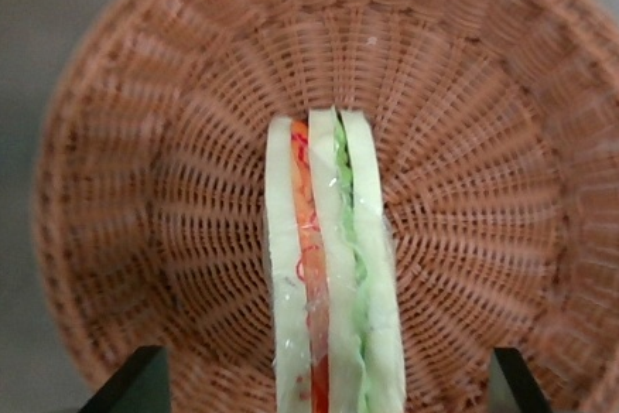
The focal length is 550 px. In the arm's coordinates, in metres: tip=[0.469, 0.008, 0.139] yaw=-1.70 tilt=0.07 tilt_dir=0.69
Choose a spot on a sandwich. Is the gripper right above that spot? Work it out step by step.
Sandwich: at (337, 330)
Spot straight below the gripper: (347, 306)
Gap right in the image ≈ -0.004 m
Gap up in the image ≈ -0.008 m
Image right, in the arm's axes = (cos(yaw), sin(yaw)) = (cos(-1.70), sin(-1.70)) = (-0.129, -0.992)
Image up, in the arm's axes = (-sin(yaw), cos(yaw)) = (0.992, -0.129)
Move = gap right × image right + gap up × image up = -0.004 × (-0.129, -0.992) + (-0.008) × (0.992, -0.129) = (-0.007, 0.005) m
Target = tip + move = (0.469, 0.008) + (-0.007, 0.005) = (0.462, 0.013) m
Length of the move = √((-0.007)² + 0.005²) = 0.009 m
Lined up (within 0.02 m)? 0.009 < 0.02, so yes
